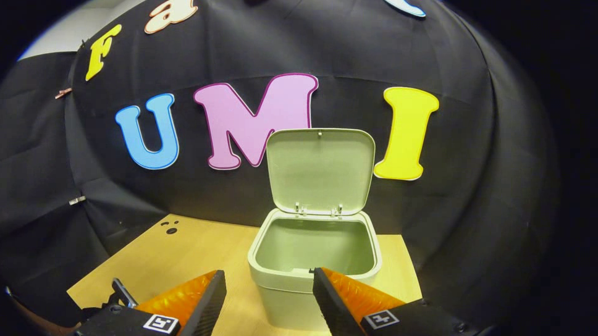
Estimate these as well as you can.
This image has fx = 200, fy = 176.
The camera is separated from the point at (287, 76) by 44 cm.
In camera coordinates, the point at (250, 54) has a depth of 42 cm.
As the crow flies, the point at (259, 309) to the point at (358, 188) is 40 cm.
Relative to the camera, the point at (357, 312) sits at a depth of 7 cm.
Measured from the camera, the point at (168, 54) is 43 cm away.
